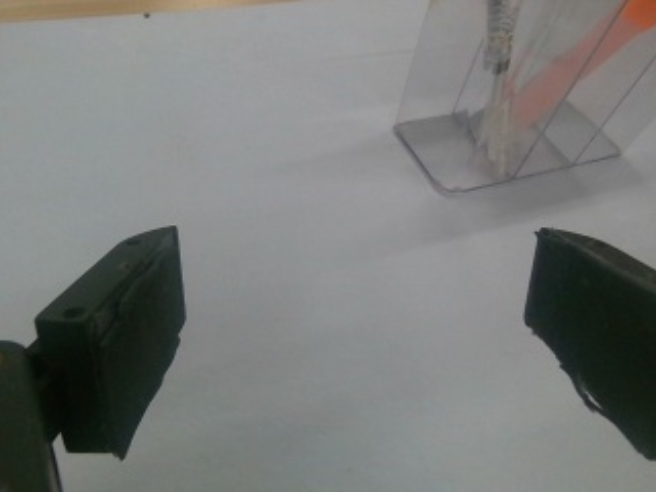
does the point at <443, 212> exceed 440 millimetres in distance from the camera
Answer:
No
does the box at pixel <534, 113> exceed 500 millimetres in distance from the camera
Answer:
No
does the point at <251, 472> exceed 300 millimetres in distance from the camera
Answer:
No
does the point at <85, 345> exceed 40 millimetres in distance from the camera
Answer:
Yes
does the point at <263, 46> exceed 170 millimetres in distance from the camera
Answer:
Yes
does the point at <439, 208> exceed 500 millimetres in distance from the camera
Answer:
No
